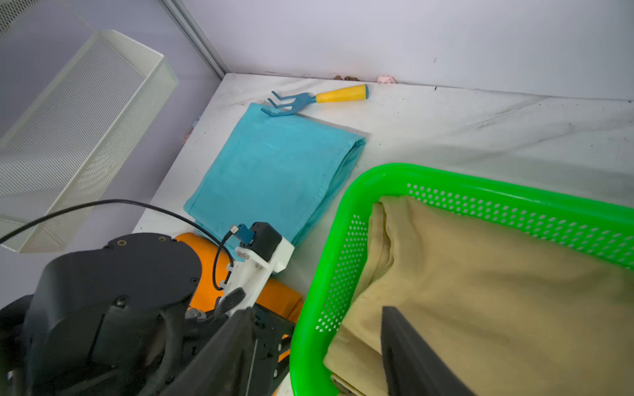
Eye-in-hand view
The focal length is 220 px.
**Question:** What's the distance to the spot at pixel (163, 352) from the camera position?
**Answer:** Around 14 centimetres.

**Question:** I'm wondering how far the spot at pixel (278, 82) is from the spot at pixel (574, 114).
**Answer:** Around 54 centimetres.

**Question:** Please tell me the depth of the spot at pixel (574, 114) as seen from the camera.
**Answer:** Around 32 centimetres.

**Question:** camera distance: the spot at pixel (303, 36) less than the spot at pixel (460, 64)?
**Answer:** No.

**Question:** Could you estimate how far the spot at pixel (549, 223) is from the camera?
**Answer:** Around 24 centimetres.

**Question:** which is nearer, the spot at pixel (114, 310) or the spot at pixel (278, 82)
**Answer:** The spot at pixel (114, 310).

